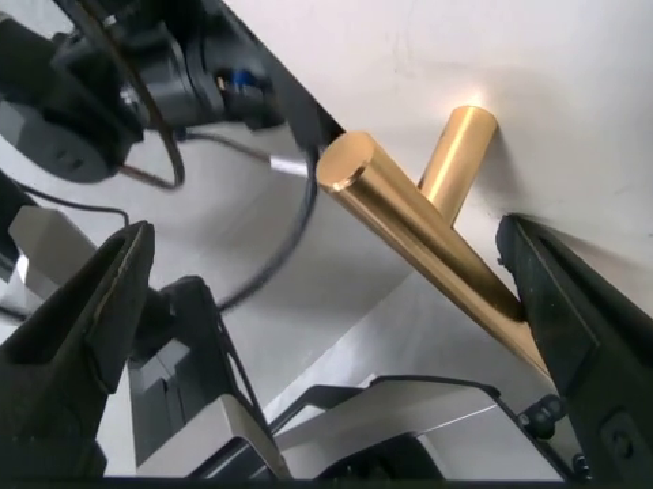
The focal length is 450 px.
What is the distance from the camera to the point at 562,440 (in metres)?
0.64

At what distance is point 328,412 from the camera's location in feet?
2.58

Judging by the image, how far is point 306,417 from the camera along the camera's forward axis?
2.647 ft

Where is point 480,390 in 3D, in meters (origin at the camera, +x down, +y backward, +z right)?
(0.227, -0.706, 0.238)

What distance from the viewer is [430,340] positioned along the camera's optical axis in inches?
33.25

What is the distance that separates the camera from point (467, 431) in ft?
2.26

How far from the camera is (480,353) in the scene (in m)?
0.77

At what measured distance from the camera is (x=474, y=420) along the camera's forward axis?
2.270 feet

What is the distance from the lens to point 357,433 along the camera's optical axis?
733 millimetres

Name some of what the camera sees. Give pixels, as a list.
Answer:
- brass handle (404,216)
